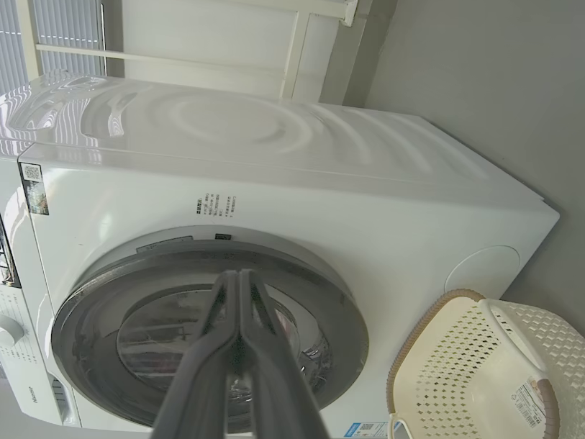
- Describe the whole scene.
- A white front-loading washing machine with a round dark-rimmed door appears turned on its side in the view, with a cream perforated basket next to it. A white railing runs behind the machine, and a plain grey surface fills the right side. Dark gripper fingers reach in from the bottom edge.
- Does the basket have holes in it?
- Yes, the basket has many small holes.
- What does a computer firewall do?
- It monitors network traffic and blocks connections that its rules don't allow.
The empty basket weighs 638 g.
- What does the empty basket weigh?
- 638 g
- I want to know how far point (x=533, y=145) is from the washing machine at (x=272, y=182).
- approx. 17 inches
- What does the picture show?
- It shows a gripper's view of a white front-loading washing machine with a cream plastic basket beside it.
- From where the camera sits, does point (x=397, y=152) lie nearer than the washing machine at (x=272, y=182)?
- no
